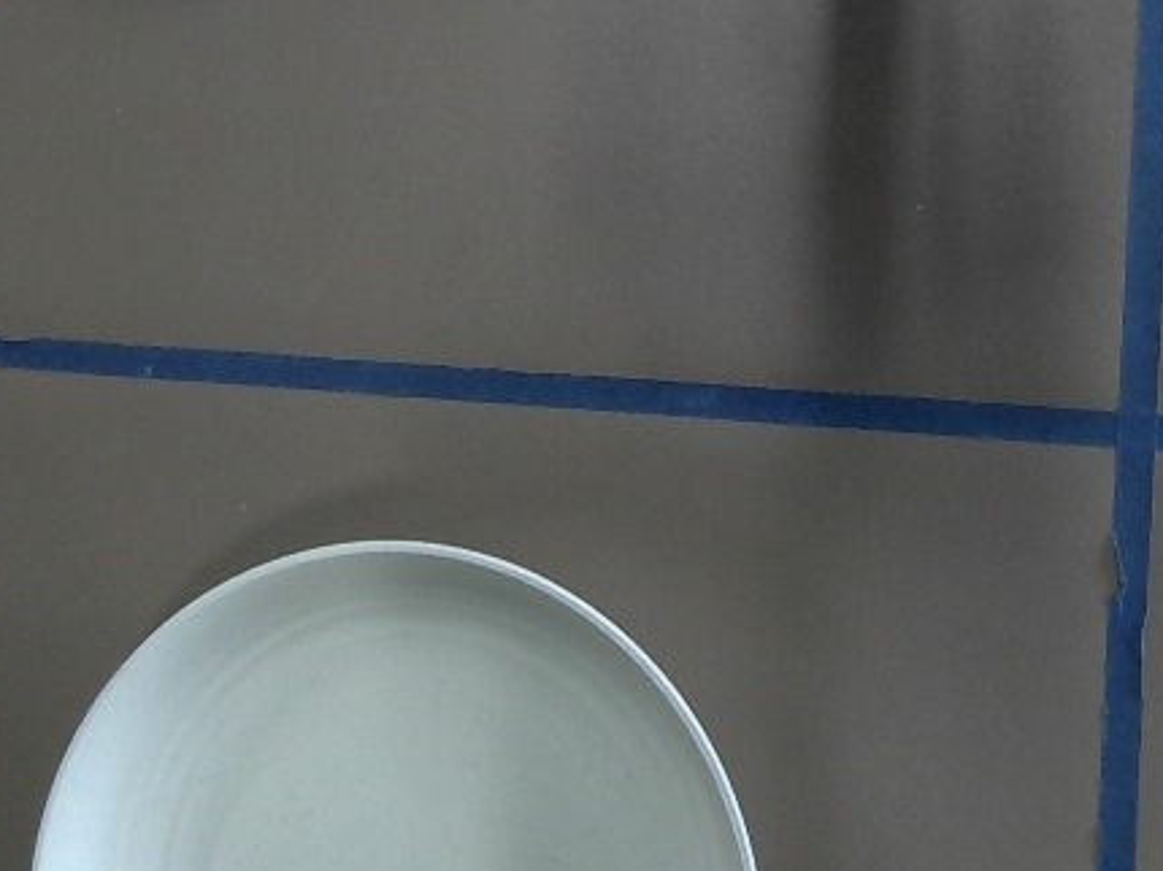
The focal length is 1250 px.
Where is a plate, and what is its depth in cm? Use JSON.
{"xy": [385, 758], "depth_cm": 32.5}
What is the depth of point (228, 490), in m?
0.339
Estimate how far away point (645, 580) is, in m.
0.324
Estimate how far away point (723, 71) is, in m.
0.332
